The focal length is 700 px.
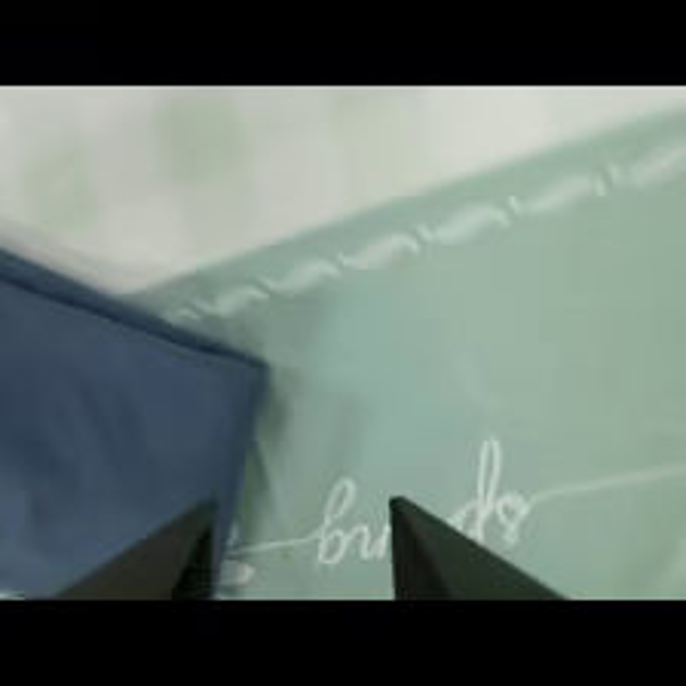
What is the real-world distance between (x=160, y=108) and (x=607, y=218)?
0.204m

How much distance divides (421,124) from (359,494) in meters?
0.163

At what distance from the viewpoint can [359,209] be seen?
0.303 metres

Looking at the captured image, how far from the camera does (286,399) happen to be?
12.96 inches

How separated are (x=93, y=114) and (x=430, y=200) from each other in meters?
0.173

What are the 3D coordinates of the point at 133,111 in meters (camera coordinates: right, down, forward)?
(-0.079, -0.129, 0.337)

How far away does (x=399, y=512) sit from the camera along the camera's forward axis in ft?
0.601

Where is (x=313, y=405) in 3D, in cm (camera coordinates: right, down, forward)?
(0.7, 1.1, 32.4)

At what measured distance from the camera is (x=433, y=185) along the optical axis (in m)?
0.290

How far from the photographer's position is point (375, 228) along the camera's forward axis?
301 millimetres

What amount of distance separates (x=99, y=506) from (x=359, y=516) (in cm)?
13.2

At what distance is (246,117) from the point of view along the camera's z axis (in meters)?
0.317

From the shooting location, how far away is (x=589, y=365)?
0.902 feet

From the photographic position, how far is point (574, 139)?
0.879ft

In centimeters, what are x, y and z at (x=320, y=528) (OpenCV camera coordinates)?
(1.1, 7.0, 33.5)

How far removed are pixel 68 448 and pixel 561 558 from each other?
235mm

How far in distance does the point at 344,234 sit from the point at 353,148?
36mm

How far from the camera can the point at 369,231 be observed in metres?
0.303
